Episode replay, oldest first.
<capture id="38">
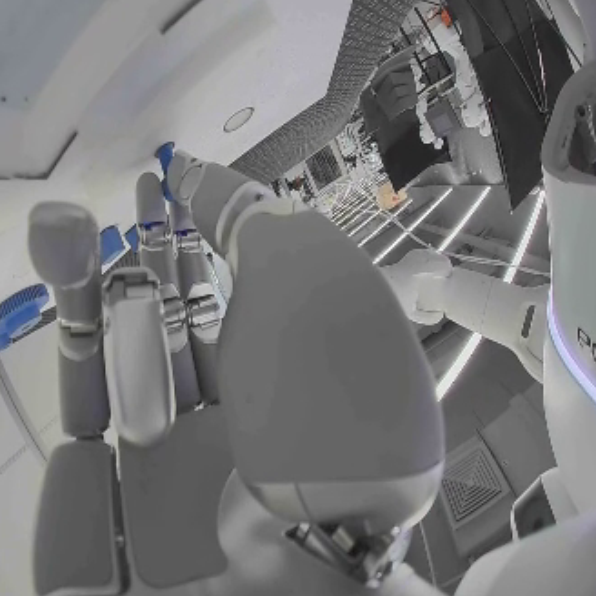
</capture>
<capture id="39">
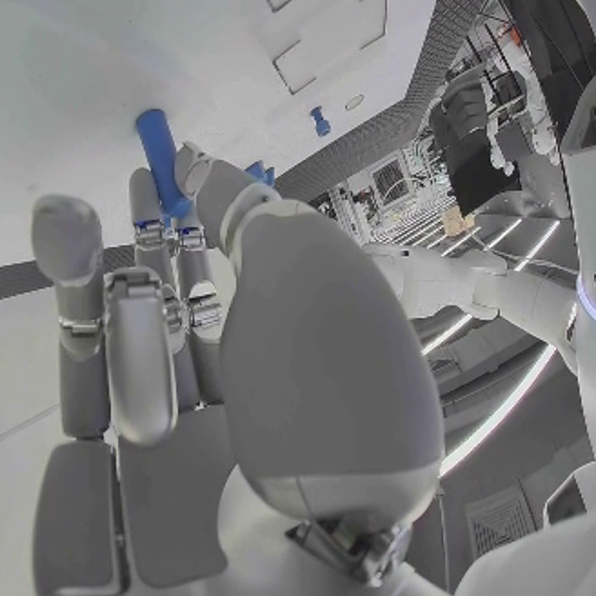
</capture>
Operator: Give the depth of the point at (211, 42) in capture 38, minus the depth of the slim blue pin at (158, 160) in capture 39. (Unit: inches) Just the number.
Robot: -1.5
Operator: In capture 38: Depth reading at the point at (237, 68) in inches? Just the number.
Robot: 3.4
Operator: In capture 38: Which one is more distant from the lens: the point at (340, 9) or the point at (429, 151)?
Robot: point at (429, 151)
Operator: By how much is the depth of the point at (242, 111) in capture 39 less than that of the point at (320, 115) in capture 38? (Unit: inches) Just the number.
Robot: 5.5
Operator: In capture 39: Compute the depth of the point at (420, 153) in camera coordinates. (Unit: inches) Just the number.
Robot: 117.3
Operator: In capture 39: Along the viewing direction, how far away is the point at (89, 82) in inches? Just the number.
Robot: 2.4
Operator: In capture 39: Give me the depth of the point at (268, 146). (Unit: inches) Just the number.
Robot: 8.7
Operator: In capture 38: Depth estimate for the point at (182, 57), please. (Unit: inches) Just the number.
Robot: 2.2
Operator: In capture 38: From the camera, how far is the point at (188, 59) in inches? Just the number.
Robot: 2.3
